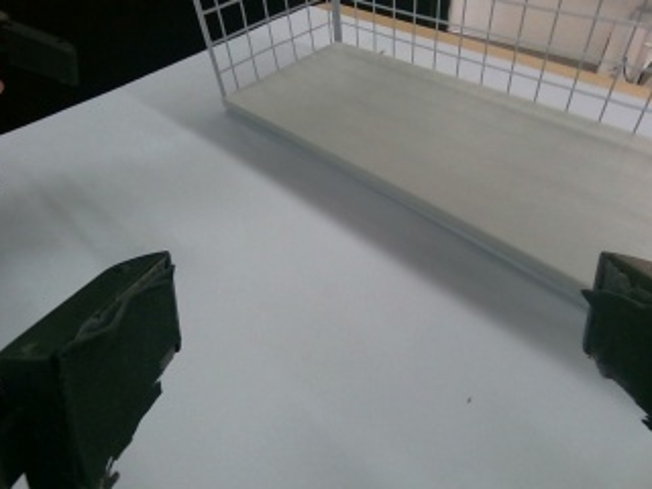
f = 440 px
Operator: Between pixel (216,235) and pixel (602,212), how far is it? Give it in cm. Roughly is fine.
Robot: 25 cm
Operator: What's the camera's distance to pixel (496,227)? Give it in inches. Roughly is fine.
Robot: 10 in
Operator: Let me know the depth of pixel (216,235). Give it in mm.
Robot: 312 mm
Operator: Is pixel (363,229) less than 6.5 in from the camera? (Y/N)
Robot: N
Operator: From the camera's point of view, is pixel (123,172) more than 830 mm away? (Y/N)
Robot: N
